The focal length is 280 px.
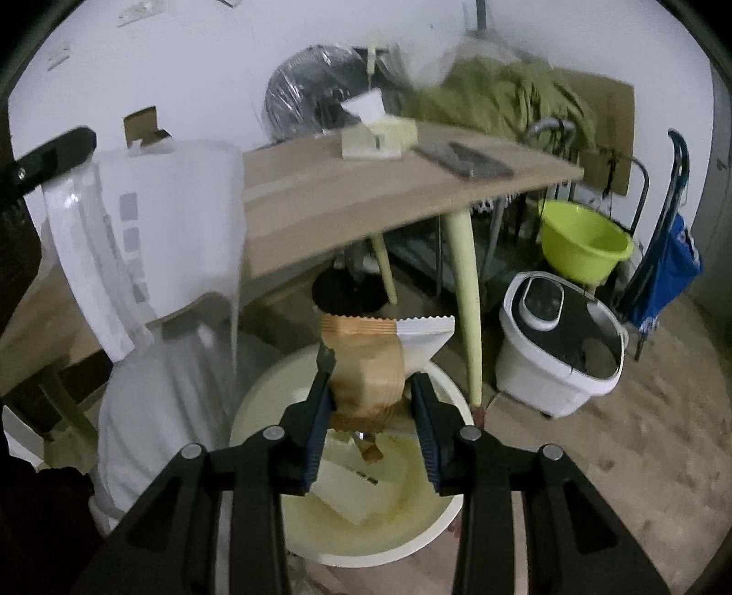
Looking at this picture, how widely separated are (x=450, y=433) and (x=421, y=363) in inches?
1.99

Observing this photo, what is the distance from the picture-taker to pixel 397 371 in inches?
4.41

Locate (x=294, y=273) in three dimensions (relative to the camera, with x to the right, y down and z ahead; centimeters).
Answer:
(-38.3, -15.7, 135.3)

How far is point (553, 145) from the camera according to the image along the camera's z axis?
0.578 m

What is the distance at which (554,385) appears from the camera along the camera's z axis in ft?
1.969

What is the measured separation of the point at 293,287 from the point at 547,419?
1217 millimetres

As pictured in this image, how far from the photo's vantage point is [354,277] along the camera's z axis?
1222 mm

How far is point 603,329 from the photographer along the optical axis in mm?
582

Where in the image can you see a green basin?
[581,243]

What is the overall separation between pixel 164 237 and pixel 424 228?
1.363m

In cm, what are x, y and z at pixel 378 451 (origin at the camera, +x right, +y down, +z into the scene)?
(0.4, 7.9, 13.7)

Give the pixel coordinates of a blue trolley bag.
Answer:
[664,270]

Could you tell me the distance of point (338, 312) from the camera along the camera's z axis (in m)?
1.148

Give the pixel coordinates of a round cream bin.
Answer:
(366, 561)

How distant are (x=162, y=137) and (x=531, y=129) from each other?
0.872m

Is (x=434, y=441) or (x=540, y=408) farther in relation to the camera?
(x=540, y=408)

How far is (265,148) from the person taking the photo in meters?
0.598

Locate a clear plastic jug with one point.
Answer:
[160, 229]

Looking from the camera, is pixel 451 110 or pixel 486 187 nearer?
pixel 486 187

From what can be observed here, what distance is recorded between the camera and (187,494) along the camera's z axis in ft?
0.152

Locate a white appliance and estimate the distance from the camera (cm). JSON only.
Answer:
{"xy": [558, 348], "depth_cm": 55.2}

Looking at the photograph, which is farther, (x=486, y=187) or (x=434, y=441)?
(x=486, y=187)
